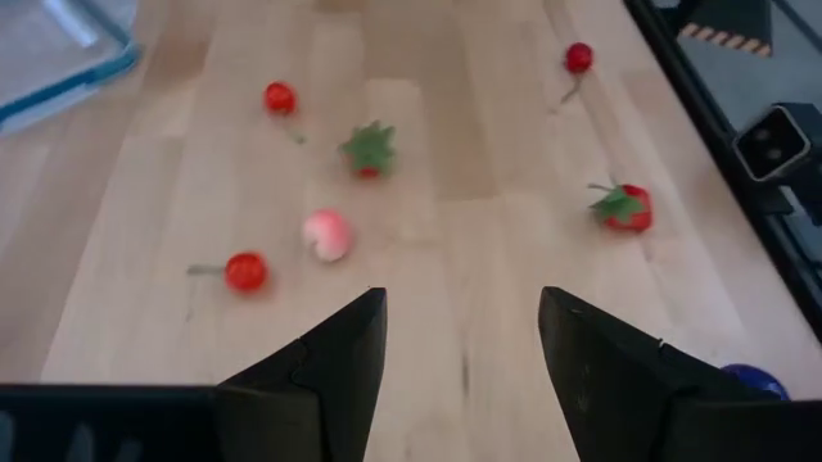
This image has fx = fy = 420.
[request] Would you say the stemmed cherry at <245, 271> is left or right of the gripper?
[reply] In the photo, the stemmed cherry at <245, 271> is found to the left of the gripper.
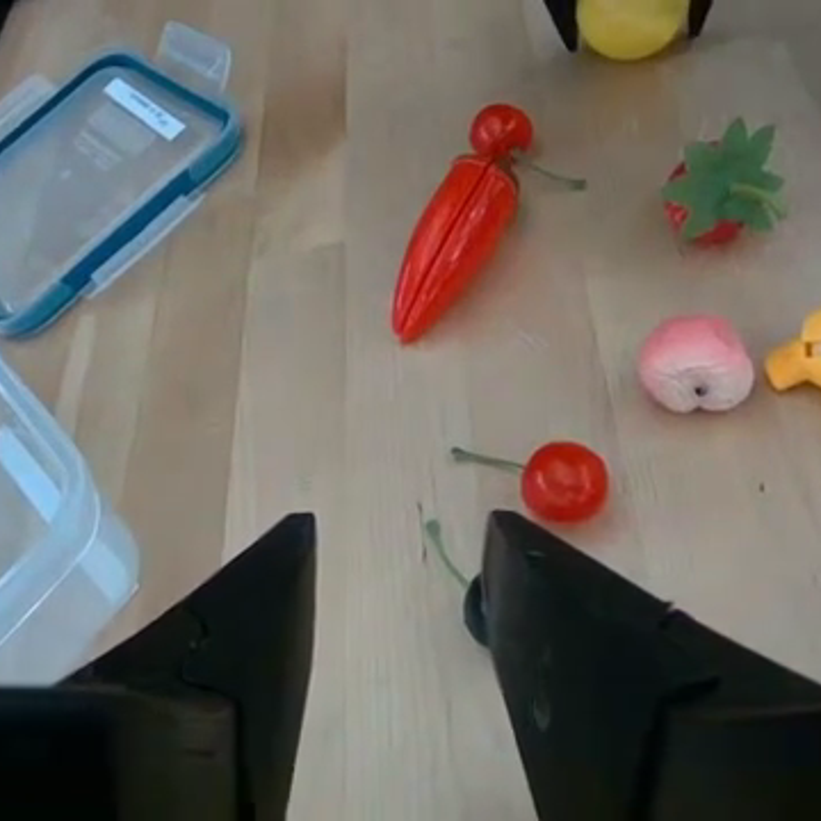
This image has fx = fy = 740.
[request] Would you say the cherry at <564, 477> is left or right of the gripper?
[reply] In the photo, the cherry at <564, 477> is found to the right of the gripper.
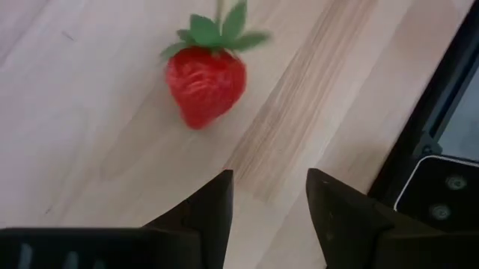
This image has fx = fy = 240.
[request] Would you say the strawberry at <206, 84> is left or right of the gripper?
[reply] In the photo, the strawberry at <206, 84> is found to the left of the gripper.
